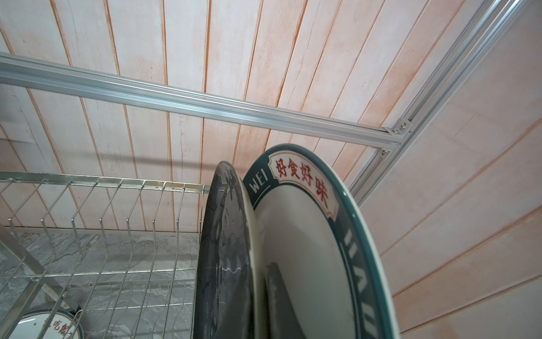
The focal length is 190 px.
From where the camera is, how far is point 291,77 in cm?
34.9

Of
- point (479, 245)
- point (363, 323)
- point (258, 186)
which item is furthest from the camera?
point (479, 245)

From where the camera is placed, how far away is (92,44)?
291 millimetres

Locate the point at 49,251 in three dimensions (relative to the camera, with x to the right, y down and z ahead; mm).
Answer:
(-477, 184, 433)

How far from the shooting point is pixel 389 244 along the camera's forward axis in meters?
0.444

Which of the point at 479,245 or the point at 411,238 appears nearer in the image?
the point at 479,245

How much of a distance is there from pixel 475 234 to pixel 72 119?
2.370ft

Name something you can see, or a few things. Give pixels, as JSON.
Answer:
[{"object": "teal-rimmed plate", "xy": [308, 252]}]

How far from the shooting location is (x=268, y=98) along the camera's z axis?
0.367 metres

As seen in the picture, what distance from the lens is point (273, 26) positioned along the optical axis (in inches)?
11.87

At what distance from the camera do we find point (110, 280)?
0.421 m

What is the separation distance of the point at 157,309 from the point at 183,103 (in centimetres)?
40.3

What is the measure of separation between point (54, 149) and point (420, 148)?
0.746 m

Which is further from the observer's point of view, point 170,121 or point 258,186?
point 170,121

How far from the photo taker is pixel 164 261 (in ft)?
1.558

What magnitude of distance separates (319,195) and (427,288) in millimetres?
446

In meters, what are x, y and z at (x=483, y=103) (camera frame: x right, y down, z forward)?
(0.371, -0.096, 0.311)

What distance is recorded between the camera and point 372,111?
40.0cm
